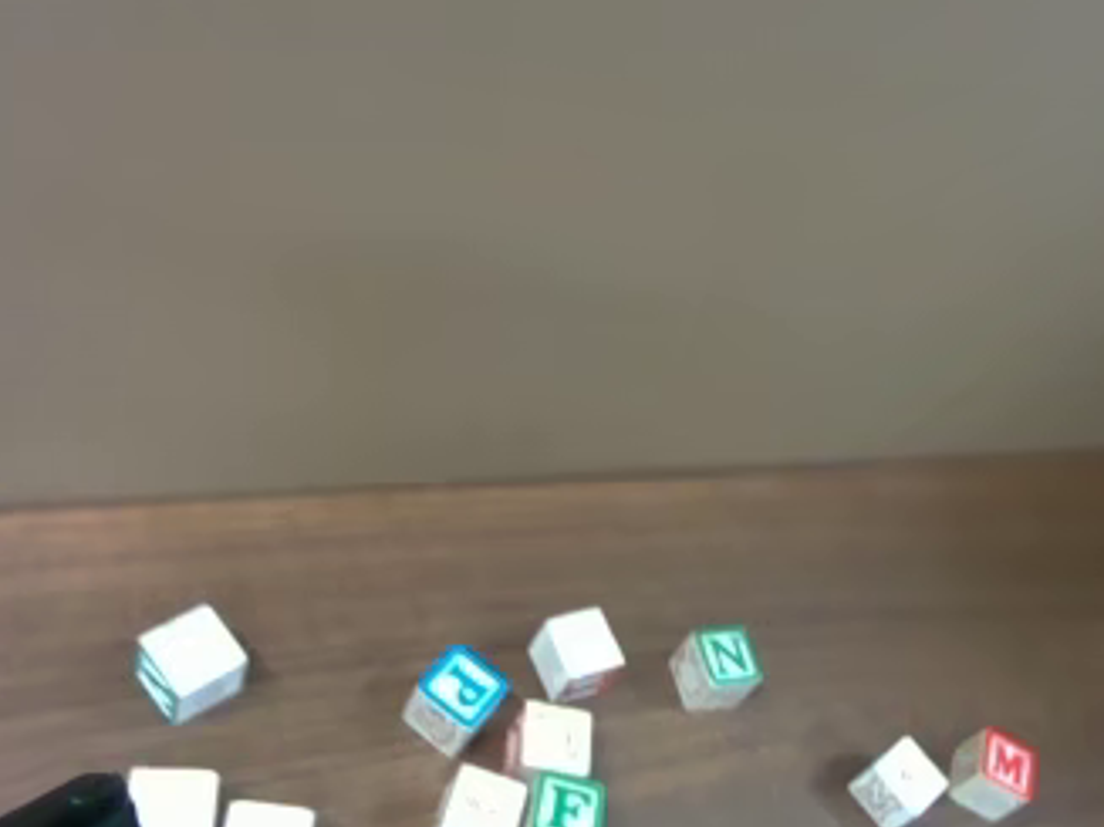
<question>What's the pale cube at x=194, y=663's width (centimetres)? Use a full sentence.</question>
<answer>The width of the pale cube at x=194, y=663 is 4.1 cm.</answer>
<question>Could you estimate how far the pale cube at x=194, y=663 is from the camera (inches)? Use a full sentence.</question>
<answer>Relative to the camera, the pale cube at x=194, y=663 sits at a depth of 17.1 in.</answer>
